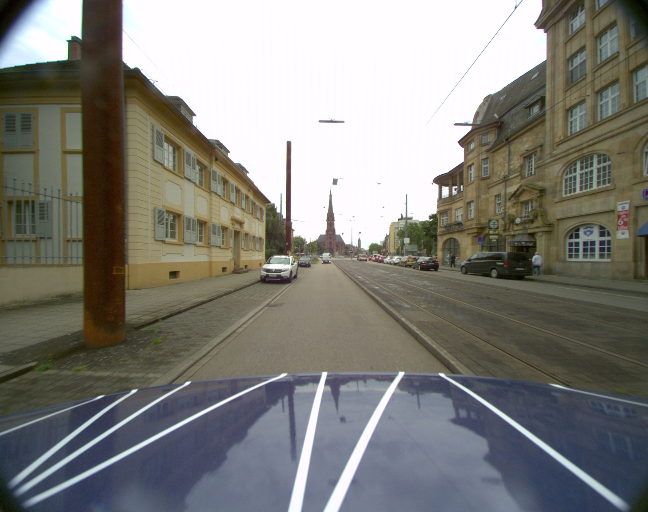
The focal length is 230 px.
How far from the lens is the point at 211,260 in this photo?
13356mm

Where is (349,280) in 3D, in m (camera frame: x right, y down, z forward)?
(1.50, 1.39, 14.26)

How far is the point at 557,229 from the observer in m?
16.2

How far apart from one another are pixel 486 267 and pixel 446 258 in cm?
1608

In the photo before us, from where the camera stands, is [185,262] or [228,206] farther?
[228,206]

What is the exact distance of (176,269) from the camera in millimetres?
10414

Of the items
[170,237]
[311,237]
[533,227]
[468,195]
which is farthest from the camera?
[311,237]

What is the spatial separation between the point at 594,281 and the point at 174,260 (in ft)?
74.6

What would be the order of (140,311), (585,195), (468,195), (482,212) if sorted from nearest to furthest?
(140,311), (585,195), (482,212), (468,195)

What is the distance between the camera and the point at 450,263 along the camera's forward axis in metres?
30.0

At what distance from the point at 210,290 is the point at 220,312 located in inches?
136

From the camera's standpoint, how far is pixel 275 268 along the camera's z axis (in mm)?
12695

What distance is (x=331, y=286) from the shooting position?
12226 millimetres

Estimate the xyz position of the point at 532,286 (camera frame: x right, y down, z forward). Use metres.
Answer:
(11.35, 1.50, 12.46)

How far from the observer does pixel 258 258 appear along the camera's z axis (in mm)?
23056

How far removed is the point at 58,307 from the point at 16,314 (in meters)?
0.75

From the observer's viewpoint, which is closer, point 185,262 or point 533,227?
point 185,262

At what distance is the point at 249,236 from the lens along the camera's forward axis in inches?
775

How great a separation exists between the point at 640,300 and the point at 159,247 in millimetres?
19111

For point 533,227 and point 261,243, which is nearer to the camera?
point 533,227

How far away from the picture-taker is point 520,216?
1921cm

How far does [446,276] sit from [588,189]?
998 cm

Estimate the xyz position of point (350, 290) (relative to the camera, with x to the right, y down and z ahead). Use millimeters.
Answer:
(1149, 1473, 10460)
